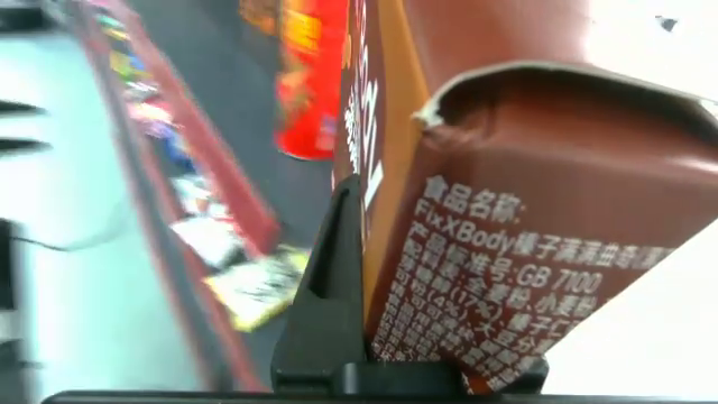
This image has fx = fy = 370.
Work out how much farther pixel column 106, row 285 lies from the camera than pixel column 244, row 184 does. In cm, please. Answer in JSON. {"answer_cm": 89}
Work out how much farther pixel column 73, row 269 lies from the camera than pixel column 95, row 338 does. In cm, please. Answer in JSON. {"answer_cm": 17}
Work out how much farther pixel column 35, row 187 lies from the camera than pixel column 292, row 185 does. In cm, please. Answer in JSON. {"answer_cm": 119}
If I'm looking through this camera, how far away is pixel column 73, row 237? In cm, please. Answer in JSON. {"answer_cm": 137}
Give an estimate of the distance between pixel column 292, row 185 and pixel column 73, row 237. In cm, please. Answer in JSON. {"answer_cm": 146}
